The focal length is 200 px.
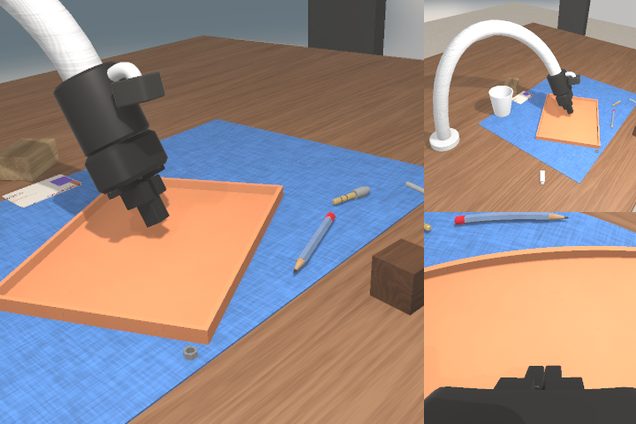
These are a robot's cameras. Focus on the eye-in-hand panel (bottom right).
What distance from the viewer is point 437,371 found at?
139 millimetres

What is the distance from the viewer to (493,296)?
155mm

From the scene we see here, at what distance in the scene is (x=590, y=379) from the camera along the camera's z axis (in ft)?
0.426

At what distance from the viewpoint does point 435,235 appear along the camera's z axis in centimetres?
18.7

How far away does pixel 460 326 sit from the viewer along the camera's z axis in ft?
0.488

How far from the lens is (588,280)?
15.5cm

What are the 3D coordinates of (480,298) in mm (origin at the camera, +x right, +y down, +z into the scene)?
(-39, -16, 155)

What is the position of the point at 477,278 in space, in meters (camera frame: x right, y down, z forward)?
(-0.045, -0.033, 0.161)

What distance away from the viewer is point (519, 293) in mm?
154

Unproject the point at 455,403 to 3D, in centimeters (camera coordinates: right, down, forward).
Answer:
(-2.3, 2.4, 5.2)

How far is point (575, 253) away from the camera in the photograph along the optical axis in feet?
0.512

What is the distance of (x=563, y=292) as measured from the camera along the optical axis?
152 millimetres
